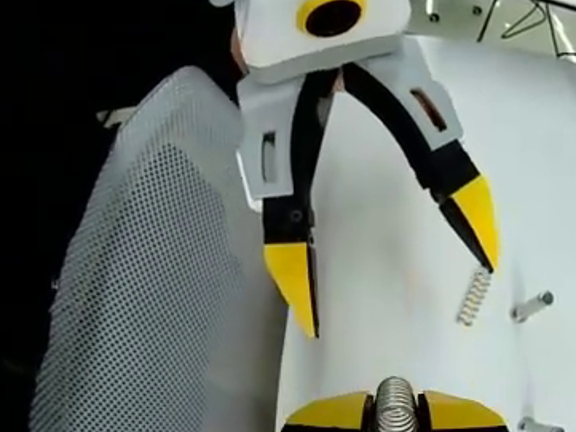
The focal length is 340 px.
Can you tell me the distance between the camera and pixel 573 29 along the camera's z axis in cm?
149.3

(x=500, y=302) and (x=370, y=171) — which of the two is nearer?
(x=500, y=302)

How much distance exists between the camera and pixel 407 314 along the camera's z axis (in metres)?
0.26

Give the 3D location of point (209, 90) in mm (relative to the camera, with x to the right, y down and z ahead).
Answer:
(-65, -97, 248)

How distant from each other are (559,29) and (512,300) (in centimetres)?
247.0

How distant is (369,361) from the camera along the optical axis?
24.6cm

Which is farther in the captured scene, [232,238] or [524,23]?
[524,23]

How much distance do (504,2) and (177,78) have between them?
2626 mm

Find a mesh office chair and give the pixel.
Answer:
(133, 332)

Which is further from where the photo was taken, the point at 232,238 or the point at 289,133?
the point at 232,238

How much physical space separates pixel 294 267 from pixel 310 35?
0.10 meters

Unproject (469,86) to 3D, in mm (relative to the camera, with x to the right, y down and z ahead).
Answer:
(217, -171, 362)

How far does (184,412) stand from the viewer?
22.6cm

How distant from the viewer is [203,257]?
0.27 meters

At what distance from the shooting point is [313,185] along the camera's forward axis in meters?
0.34

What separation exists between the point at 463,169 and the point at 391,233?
0.15 m

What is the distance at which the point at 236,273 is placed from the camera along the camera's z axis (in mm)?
292

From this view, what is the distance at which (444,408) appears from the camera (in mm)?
79
